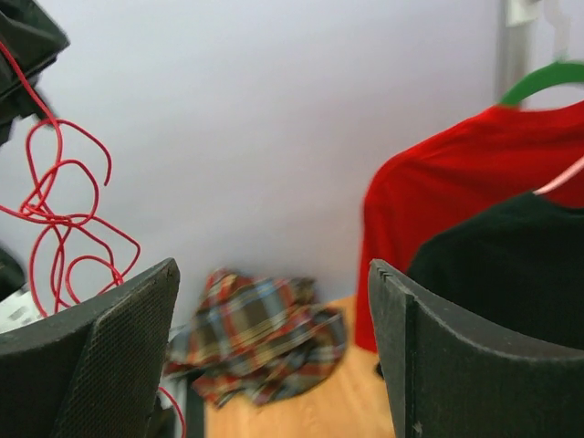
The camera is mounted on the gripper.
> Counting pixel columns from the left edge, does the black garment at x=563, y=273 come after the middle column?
Yes.
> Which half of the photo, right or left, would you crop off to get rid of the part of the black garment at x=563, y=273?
Right.
